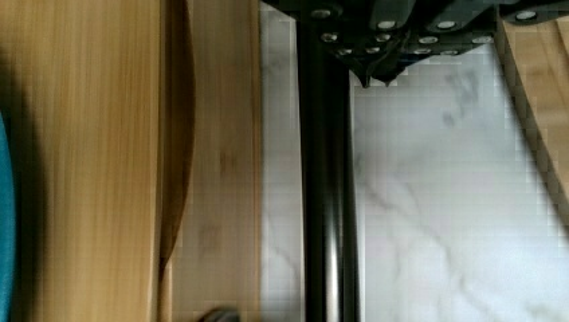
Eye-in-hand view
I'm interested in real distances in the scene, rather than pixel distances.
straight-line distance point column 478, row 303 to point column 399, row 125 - 102 millimeters.
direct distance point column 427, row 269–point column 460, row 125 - 80 millimeters.
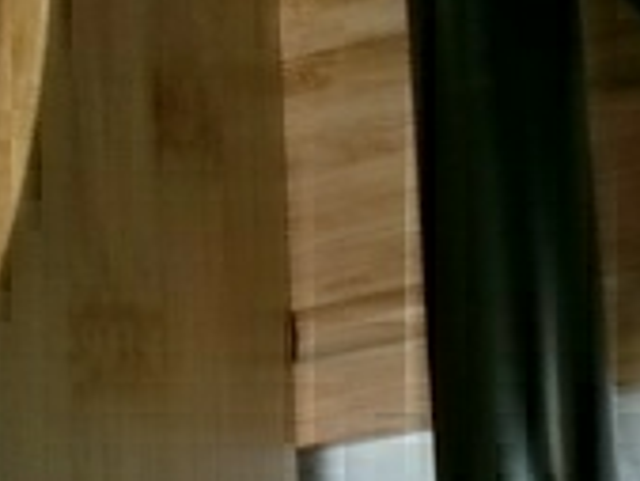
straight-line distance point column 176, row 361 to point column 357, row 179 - 58 millimeters.
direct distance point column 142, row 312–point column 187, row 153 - 29 millimeters.
